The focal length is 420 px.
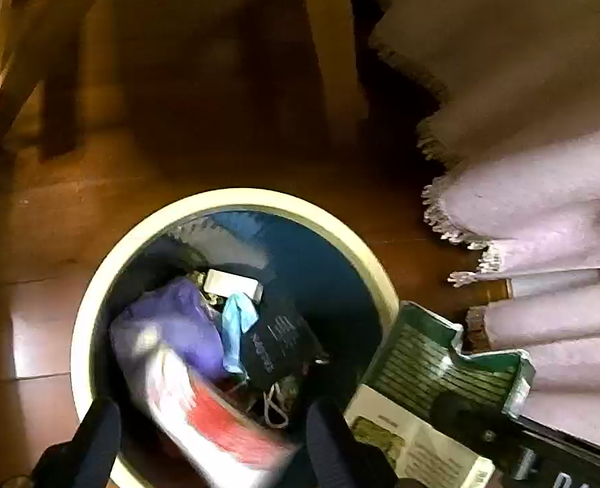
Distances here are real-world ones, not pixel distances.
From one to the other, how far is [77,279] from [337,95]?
1.185 feet

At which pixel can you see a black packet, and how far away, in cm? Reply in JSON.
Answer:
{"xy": [278, 347], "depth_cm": 35.8}

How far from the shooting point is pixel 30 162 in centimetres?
43.8

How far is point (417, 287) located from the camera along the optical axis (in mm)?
600

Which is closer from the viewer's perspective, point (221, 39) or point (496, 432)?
point (496, 432)

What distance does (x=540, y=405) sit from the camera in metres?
0.40

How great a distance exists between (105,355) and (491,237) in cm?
48.5

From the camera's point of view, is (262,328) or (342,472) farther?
(262,328)

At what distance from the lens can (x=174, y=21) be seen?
56.6 centimetres

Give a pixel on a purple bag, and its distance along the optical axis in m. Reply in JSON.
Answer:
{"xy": [176, 320], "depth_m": 0.296}

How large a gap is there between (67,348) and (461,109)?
0.58m

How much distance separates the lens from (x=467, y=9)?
487mm

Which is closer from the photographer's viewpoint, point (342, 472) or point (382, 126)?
point (342, 472)

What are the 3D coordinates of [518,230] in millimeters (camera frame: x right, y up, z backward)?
(281, 26, -481)

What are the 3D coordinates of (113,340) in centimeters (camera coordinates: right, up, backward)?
(-13.4, -6.9, -27.5)

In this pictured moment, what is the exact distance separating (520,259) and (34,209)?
2.056 feet

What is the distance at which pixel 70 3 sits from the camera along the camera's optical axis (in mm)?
248

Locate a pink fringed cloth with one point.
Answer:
(548, 117)

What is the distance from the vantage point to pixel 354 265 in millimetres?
310

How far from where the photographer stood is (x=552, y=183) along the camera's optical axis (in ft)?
1.27
